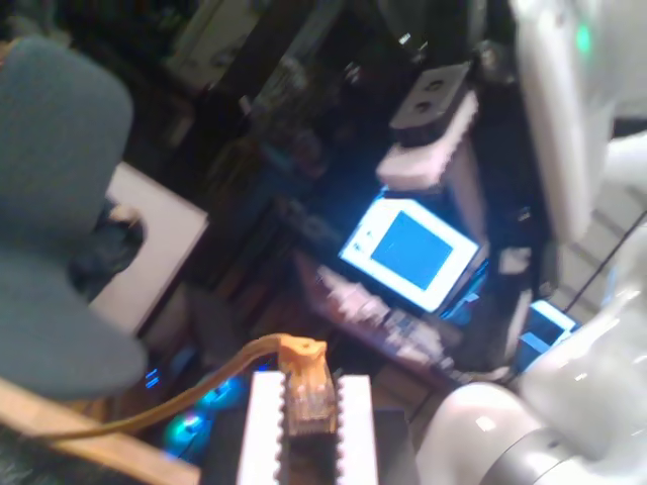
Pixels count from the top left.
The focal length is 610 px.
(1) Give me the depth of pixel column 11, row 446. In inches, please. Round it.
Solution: About 21 inches
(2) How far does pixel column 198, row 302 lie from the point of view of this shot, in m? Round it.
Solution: About 2.03 metres
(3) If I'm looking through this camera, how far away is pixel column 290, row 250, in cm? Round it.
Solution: About 259 centimetres
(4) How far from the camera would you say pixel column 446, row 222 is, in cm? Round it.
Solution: About 225 centimetres
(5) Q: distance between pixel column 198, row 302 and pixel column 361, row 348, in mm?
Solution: About 554 millimetres
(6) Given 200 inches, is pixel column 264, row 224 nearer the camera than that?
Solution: Yes
